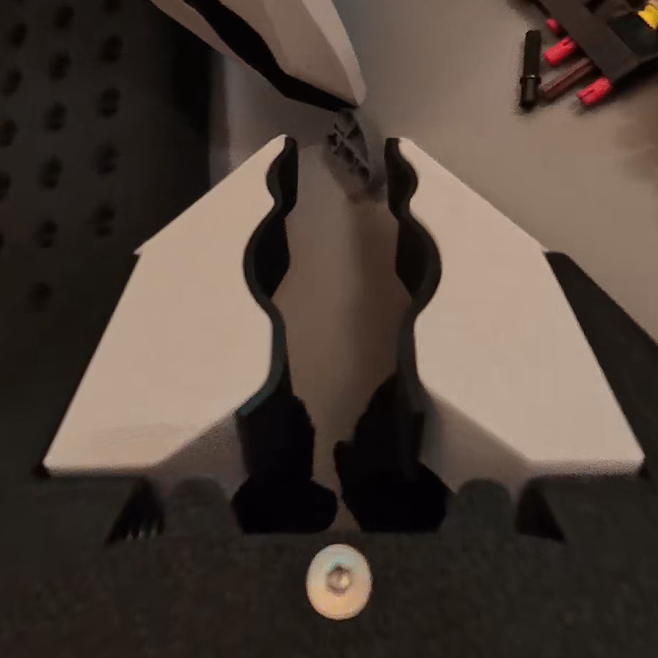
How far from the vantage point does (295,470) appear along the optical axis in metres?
0.167

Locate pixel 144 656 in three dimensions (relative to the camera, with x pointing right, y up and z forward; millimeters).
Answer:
(-15, -25, 53)

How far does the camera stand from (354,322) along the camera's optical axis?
164 mm

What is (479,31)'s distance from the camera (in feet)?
0.501

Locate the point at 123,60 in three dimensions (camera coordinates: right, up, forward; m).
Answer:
(-0.072, 0.094, 0.180)

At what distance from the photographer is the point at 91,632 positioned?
0.179 feet

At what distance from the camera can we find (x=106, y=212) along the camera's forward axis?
0.180 meters

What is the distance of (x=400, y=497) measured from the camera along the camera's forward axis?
0.511 feet

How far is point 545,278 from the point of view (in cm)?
8.8

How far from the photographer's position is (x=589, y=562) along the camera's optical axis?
0.056 m

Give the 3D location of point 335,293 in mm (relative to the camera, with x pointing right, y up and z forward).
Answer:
(2, 12, 166)

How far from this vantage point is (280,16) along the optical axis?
12.3 centimetres
